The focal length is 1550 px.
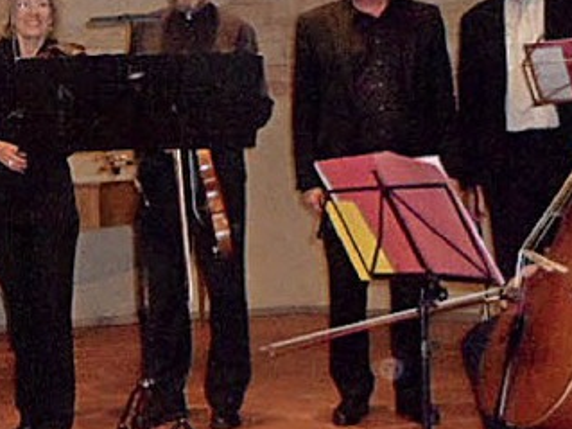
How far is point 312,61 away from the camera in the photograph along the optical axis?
5712 millimetres

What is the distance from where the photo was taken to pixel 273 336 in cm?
826

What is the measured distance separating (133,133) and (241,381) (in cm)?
151

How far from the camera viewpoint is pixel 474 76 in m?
5.49

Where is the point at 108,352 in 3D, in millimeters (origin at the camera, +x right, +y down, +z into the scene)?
(-896, 697, 7820)

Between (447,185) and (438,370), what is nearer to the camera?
(447,185)

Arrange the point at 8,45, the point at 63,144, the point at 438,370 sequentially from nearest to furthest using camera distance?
the point at 63,144 → the point at 8,45 → the point at 438,370

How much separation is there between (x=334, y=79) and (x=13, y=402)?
1.99 meters

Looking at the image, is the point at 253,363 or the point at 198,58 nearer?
the point at 198,58

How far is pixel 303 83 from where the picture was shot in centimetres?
571

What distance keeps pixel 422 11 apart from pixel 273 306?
3731mm

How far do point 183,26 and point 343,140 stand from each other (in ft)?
2.33

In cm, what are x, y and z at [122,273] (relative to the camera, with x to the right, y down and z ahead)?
(-94, 34, 897)

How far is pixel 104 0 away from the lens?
8737mm

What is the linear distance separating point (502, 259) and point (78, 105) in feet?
5.47

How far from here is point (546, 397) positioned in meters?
3.47

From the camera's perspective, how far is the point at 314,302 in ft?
30.2

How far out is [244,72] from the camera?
184 inches

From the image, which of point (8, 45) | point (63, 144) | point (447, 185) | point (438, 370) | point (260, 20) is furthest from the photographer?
point (260, 20)

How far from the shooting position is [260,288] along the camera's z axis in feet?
29.8

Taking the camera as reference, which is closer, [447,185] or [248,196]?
[447,185]

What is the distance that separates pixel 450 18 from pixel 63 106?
14.3 feet

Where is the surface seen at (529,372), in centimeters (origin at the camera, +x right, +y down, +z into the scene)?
(55, 36, 354)
